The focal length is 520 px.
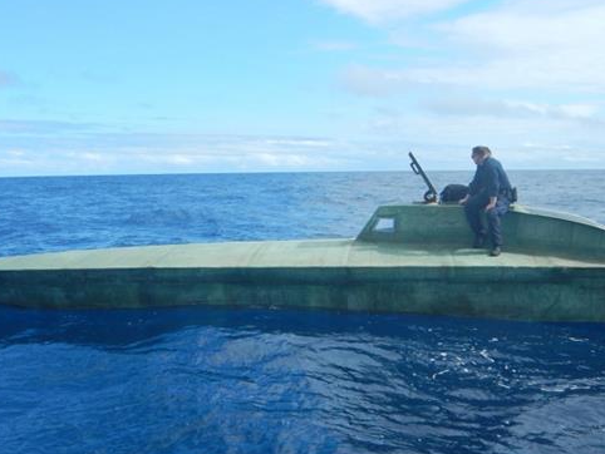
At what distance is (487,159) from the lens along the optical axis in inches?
571

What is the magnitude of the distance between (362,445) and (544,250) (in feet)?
30.1

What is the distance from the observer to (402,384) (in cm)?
1072

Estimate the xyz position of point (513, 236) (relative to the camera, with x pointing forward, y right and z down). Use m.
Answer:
(15.56, 5.91, 0.27)

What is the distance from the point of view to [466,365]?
38.2 ft

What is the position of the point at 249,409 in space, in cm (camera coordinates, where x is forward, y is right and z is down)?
(957, -100, 335)

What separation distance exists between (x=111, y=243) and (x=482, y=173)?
21721 mm

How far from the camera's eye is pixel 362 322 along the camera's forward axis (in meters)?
14.3

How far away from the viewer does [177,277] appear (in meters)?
14.9

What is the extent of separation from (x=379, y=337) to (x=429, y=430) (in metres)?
4.27

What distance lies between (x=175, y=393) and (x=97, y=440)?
2.06m

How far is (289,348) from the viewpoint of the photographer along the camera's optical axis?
1259 cm

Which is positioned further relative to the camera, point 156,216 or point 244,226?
point 156,216

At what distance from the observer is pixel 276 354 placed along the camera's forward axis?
40.1ft

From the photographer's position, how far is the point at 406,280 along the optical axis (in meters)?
14.5

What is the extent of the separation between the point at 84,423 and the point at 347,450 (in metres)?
4.51

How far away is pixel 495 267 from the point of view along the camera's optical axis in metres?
14.1

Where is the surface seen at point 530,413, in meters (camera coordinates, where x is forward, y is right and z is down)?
(9.72, 3.95, 3.27)

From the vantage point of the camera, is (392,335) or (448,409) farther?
(392,335)

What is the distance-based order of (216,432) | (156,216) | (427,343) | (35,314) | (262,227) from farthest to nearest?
1. (156,216)
2. (262,227)
3. (35,314)
4. (427,343)
5. (216,432)

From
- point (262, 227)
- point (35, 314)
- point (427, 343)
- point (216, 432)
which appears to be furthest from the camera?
point (262, 227)

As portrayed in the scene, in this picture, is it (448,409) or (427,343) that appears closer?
(448,409)

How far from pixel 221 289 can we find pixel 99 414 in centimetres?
616
